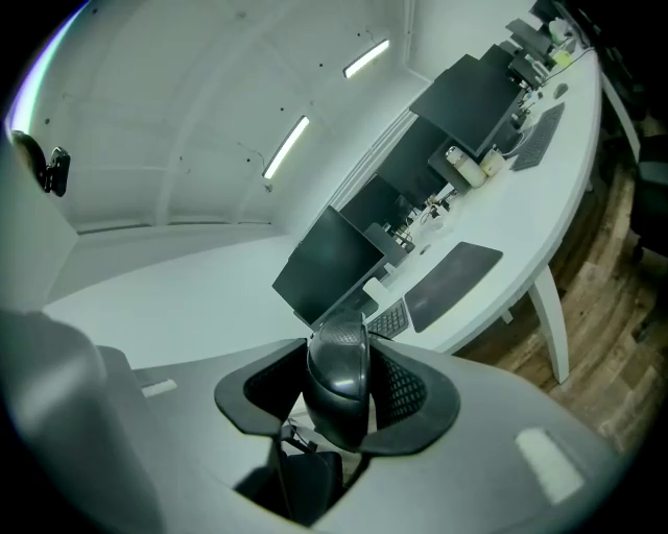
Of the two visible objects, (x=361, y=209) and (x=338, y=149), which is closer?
(x=361, y=209)

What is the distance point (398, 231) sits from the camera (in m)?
0.999

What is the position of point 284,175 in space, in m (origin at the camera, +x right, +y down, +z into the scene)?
(-1.197, -2.063, 3.329)

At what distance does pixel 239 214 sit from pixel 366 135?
10.625 ft

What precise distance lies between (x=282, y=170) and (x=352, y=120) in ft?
6.347

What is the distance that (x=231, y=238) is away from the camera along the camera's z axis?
2650 mm

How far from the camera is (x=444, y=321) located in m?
0.272

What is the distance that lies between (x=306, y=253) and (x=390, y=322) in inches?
18.04

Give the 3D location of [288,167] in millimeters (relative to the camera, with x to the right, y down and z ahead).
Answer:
(-1073, -2205, 3210)

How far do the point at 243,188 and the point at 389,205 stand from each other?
3108 millimetres

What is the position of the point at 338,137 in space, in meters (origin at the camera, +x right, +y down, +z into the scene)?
(0.073, -2.838, 2.982)

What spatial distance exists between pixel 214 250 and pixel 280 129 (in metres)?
2.472

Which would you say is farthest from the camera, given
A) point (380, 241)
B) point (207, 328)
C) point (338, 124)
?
point (338, 124)

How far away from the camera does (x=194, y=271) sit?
5.414 feet

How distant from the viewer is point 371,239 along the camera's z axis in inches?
30.61

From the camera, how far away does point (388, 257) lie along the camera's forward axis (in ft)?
2.559

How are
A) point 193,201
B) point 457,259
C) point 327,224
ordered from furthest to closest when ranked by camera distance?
point 193,201 → point 327,224 → point 457,259

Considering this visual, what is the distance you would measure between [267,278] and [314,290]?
6.328 ft

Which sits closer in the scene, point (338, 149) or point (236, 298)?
point (236, 298)

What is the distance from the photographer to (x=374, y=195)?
1002mm

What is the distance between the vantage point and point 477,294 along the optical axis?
0.240m

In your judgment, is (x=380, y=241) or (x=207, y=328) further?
(x=207, y=328)

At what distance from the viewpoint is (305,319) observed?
811 mm
